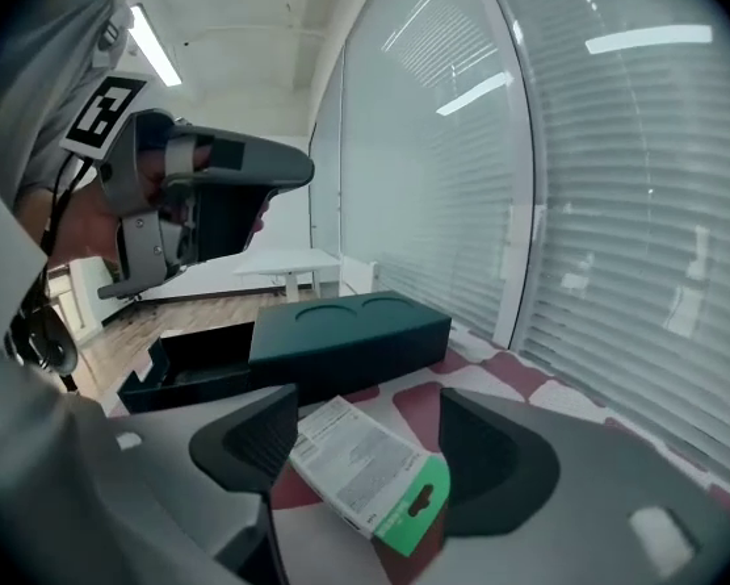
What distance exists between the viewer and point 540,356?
9.44 inches

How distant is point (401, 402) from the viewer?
0.632 feet

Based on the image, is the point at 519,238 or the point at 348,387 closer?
the point at 348,387

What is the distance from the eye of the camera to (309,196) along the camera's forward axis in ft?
9.088

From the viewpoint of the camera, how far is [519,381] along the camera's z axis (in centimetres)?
19.9

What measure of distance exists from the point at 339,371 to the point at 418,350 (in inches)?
3.95

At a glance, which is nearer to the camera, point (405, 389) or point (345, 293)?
point (405, 389)

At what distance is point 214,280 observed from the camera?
8.895 ft

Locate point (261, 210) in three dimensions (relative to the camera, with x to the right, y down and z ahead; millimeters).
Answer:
(-88, -69, 152)

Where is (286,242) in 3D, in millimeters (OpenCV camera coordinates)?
(-1192, -759, 2885)

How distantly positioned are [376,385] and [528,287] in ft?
0.873

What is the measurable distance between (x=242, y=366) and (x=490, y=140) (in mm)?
545

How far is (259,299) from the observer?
2757mm

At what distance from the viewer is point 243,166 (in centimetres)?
10.1

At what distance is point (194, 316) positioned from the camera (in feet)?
7.204

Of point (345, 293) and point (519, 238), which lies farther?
point (345, 293)

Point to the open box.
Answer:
(184, 360)

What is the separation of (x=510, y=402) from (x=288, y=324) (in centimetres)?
22.0
